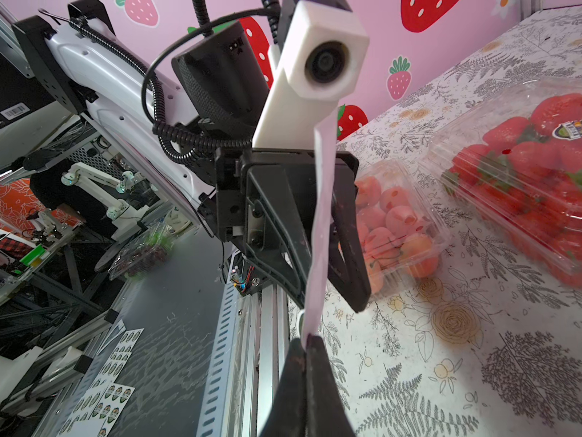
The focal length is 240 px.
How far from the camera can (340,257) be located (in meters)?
0.140

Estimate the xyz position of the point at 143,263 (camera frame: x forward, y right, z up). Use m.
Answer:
(0.739, -0.425, -0.120)

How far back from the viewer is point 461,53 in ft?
2.020

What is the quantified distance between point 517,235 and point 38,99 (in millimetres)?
1028

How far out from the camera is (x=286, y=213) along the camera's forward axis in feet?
0.446

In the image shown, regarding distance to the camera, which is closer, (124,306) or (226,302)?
(226,302)

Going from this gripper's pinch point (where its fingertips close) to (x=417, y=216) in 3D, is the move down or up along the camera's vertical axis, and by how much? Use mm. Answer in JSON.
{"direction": "up", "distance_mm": 51}

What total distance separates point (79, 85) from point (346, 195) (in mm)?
390

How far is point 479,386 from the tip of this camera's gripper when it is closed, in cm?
18.9

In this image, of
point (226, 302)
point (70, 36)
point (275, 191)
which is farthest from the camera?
point (226, 302)

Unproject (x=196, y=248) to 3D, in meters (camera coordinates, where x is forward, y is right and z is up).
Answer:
(0.684, -0.255, -0.074)

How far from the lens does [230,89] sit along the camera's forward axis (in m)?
0.199

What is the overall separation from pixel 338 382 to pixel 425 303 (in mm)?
120

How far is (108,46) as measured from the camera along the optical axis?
0.298 meters

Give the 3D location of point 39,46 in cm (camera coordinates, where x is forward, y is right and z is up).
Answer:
(29.7, -29.1, 18.6)

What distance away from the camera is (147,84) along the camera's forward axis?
276 millimetres

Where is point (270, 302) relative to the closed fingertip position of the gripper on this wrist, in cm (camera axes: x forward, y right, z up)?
(29.2, -3.8, -7.3)

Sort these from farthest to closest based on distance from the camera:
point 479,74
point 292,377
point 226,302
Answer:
point 479,74 → point 226,302 → point 292,377

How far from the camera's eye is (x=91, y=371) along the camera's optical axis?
555mm

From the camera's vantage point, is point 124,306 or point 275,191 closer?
point 275,191

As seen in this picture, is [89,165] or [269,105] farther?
[89,165]

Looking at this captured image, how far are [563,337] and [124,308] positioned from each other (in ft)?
2.730

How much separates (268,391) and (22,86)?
90.3cm

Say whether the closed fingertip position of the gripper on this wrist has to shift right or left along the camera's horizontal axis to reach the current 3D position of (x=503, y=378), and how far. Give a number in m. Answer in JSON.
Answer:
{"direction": "right", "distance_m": 0.161}

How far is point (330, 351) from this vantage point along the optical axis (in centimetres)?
28.1

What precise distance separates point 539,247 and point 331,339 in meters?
0.213

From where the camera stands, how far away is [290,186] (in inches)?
6.18
